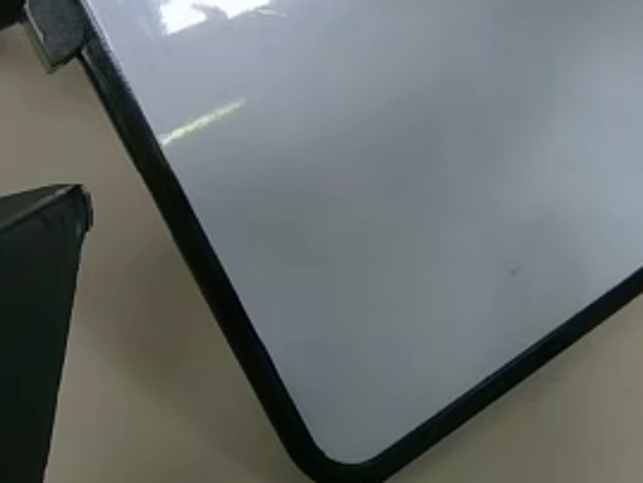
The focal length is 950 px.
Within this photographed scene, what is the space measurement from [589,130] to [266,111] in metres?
0.07

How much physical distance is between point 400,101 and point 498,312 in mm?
42

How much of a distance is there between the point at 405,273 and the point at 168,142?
0.05 meters

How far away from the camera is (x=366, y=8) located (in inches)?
6.55

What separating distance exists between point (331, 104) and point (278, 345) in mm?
42

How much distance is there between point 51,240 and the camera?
0.09m

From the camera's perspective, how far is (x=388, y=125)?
167 millimetres

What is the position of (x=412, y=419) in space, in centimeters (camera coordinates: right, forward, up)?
(1.6, 16.6, -3.0)

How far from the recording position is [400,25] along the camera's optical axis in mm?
169

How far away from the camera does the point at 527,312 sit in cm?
17.4

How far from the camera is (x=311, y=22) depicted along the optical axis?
0.16 metres

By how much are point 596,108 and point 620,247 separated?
0.03 m

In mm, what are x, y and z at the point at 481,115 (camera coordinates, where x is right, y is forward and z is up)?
(30, 174, 23)

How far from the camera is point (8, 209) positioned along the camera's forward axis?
92mm

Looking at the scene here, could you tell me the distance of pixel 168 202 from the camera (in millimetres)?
155

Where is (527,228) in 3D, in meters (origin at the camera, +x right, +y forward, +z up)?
(0.038, 0.175, 0.003)

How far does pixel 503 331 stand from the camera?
6.78 inches
